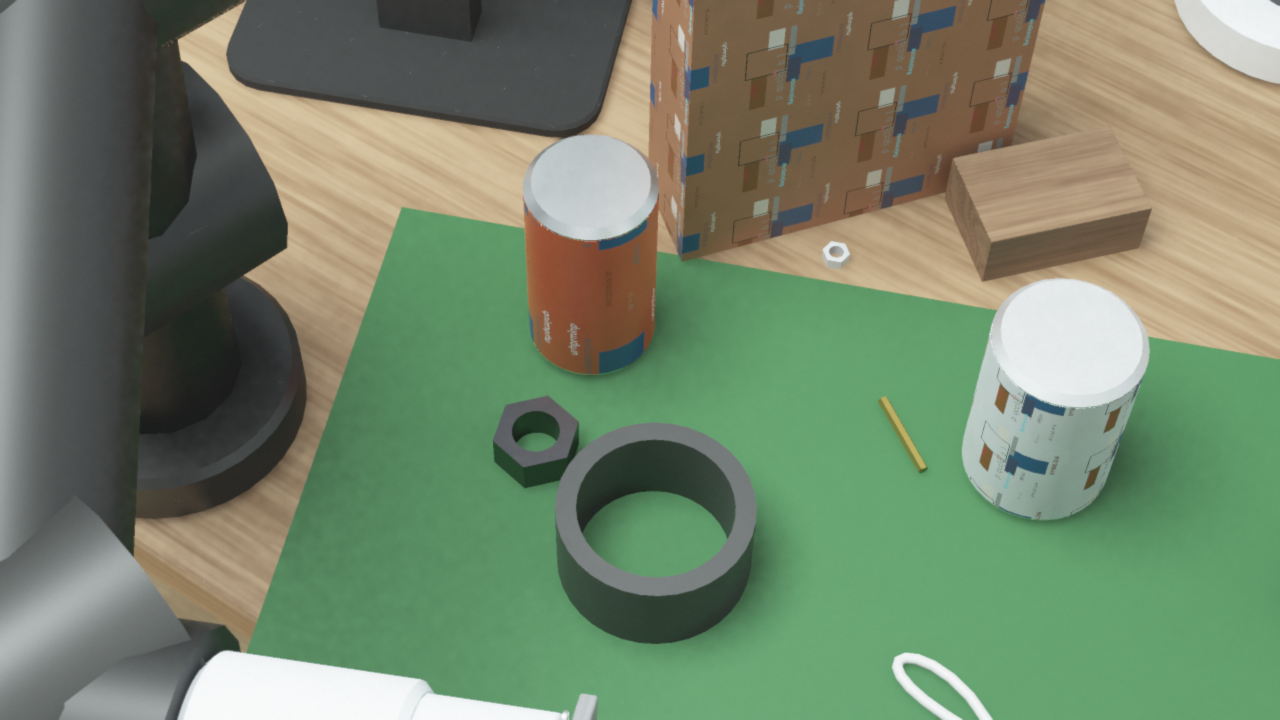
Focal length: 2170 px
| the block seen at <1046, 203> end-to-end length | 0.099 m |
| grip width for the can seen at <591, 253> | 0.064 m |
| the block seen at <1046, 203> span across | 0.069 m |
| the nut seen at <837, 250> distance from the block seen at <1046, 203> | 0.114 m |
